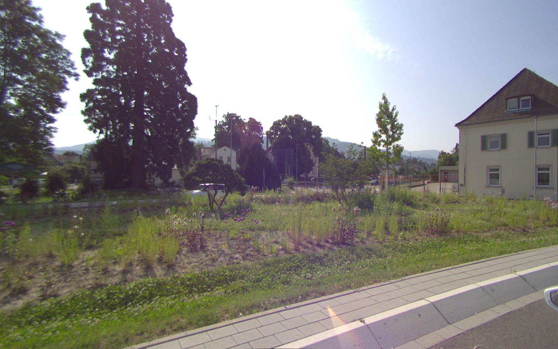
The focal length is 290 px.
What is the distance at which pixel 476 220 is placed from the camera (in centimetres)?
893

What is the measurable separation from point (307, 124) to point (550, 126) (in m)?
54.7

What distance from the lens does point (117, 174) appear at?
1361 inches

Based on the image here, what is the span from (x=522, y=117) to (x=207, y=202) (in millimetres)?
34960

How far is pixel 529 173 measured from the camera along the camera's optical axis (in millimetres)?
30588

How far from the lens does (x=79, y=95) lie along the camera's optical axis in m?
30.8

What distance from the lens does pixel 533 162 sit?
30380 millimetres

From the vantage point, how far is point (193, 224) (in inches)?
306

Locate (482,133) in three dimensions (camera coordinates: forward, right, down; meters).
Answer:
(33.64, 23.69, -4.91)

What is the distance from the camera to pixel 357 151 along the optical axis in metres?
11.8

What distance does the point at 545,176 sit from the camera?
2974 centimetres

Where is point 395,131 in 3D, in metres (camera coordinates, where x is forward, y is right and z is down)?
(16.45, 6.55, -2.51)

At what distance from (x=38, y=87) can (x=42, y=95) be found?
59cm

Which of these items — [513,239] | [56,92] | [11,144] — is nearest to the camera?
[513,239]

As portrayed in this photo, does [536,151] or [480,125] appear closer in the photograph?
[536,151]

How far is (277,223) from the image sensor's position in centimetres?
834

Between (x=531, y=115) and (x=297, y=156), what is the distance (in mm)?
53959

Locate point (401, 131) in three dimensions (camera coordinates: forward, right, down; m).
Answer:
(16.55, 6.95, -2.53)

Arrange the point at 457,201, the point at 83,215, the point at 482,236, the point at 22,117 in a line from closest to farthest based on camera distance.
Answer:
the point at 482,236 < the point at 83,215 < the point at 457,201 < the point at 22,117

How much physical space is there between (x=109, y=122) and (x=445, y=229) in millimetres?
37360

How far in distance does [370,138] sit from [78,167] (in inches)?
3185

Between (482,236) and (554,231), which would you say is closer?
(482,236)
